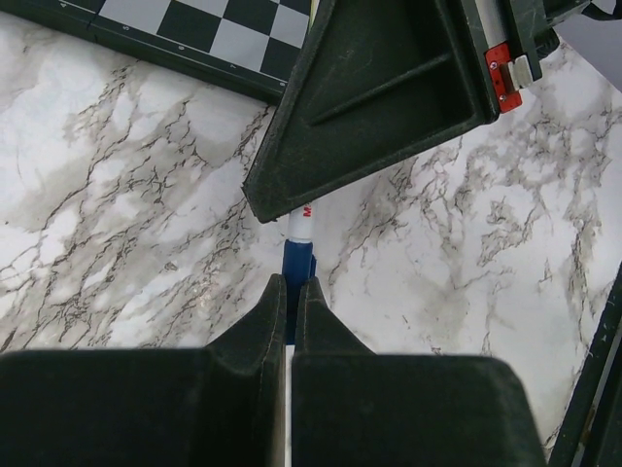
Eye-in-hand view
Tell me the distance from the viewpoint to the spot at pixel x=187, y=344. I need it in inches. Around 8.4 inches.
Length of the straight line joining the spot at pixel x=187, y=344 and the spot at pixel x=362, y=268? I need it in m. About 0.124 metres apart.
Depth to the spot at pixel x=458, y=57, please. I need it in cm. Its depth is about 11.6 centimetres.
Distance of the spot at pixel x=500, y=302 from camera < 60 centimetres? yes
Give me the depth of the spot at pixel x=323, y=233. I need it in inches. Looks like 10.4 inches.
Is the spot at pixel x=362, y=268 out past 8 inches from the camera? yes
